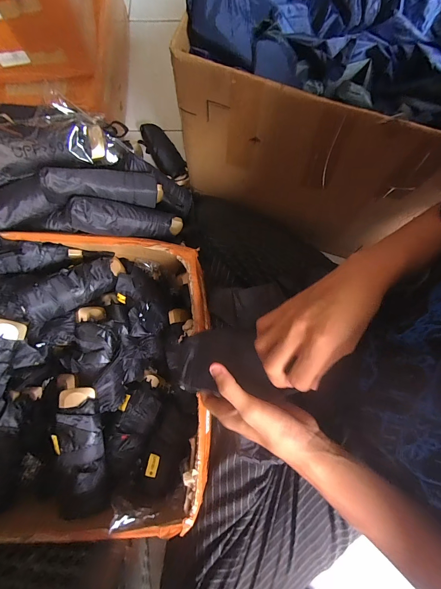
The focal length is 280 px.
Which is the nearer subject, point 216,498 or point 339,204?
point 216,498

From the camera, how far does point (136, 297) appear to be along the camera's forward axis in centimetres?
50.9

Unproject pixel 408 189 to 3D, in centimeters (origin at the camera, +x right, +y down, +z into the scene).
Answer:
(26.3, -14.7, 39.8)

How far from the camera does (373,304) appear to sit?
0.842 ft

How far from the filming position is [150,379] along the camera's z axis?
0.511 meters

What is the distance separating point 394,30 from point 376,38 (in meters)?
0.024

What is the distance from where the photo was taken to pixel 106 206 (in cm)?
41.2

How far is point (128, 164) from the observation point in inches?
18.43

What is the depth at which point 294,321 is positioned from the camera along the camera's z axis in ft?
0.847

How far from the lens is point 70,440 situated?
401mm

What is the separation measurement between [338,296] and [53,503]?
496mm

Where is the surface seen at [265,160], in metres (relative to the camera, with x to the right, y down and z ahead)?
(0.069, -0.206, 0.438)

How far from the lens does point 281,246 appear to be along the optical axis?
0.533 metres

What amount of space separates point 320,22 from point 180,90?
0.275 metres

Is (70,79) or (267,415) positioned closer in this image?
(267,415)

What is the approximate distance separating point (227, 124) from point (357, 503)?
0.472 m

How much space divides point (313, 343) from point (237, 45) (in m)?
0.373

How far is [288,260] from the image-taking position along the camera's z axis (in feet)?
1.706

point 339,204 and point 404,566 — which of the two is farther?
point 339,204

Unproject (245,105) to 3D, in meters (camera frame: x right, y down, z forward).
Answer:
(0.033, -0.246, 0.369)

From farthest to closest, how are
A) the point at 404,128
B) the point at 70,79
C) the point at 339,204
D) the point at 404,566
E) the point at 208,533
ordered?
the point at 70,79
the point at 339,204
the point at 208,533
the point at 404,128
the point at 404,566

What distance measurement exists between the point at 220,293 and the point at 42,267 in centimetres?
30.2

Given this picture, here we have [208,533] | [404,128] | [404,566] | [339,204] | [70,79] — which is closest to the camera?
[404,566]
